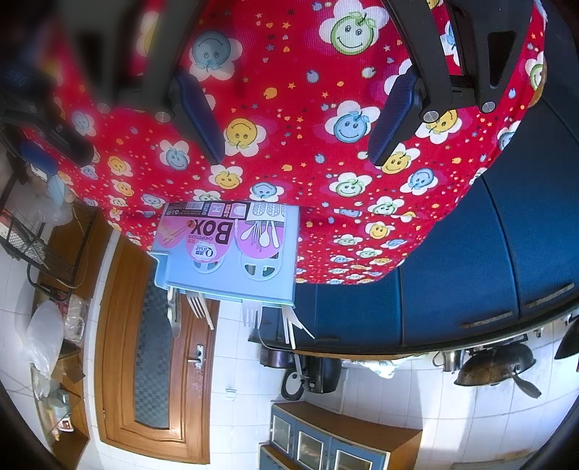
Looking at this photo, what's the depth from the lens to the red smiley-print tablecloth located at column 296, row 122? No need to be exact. about 6in
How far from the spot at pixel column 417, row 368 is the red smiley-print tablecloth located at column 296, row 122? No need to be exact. about 50in
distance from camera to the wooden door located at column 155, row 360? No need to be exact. about 42in
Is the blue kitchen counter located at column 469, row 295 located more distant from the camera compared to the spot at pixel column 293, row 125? yes
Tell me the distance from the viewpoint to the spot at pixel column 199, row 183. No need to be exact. about 9in
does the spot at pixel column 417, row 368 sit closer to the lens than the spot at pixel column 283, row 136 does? no
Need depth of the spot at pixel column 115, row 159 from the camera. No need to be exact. about 7in
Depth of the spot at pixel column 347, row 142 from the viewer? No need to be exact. about 7in
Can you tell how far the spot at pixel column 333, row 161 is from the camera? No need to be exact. about 7in
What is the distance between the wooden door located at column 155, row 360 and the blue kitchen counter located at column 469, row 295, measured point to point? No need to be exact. about 67in
